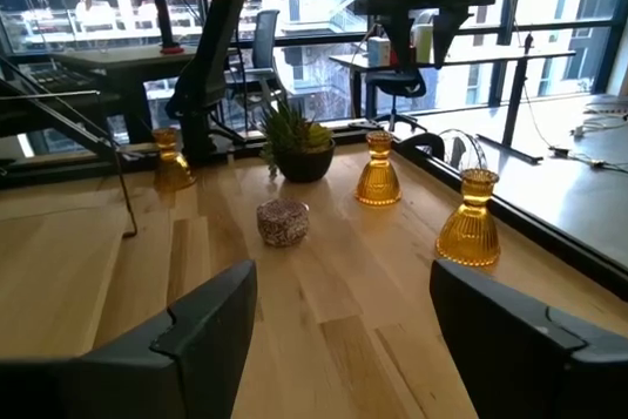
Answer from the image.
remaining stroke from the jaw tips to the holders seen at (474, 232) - 27.4 cm
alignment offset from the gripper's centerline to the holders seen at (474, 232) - 16.0 cm right / 11.1 cm down
